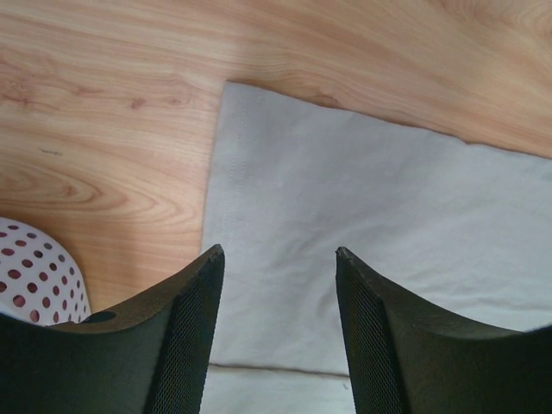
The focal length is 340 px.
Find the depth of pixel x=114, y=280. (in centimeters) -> 25.4 cm
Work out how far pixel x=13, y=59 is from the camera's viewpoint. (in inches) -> 7.3 in
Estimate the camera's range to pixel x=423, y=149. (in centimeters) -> 21.2 cm
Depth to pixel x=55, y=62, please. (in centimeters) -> 18.6 cm
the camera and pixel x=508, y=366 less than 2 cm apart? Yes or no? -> No
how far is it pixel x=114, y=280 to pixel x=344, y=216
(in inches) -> 7.0 in
